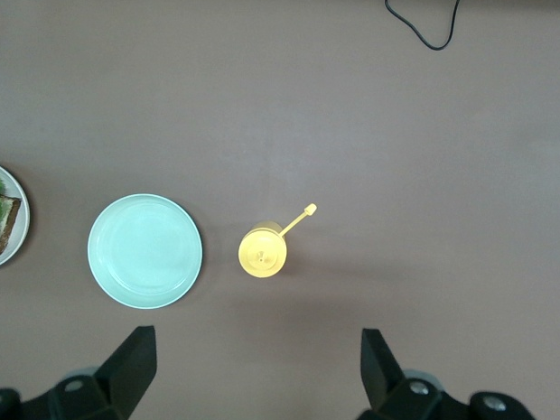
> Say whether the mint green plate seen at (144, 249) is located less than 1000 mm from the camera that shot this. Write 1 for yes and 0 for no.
1
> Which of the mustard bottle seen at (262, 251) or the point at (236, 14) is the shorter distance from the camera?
the mustard bottle seen at (262, 251)
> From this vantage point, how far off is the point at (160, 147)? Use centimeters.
61.5 cm from the camera.
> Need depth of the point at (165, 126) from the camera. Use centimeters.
Approximately 61.3 cm.
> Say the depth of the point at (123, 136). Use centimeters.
About 61.6 cm from the camera.
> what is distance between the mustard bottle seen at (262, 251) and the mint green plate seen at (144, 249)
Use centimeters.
Somewhere around 27.8 cm.
